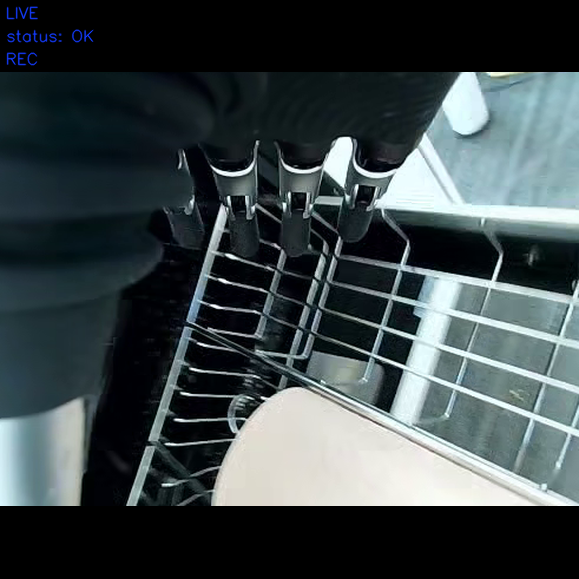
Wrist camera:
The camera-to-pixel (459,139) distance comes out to 68.6 cm.
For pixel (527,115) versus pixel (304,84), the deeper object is pixel (527,115).
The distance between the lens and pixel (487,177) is 64.7 cm.
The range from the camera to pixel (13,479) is 6.3 cm.
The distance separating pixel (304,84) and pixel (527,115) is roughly 72.5 cm.
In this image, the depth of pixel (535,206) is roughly 59.7 cm.
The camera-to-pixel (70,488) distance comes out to 7.3 cm.
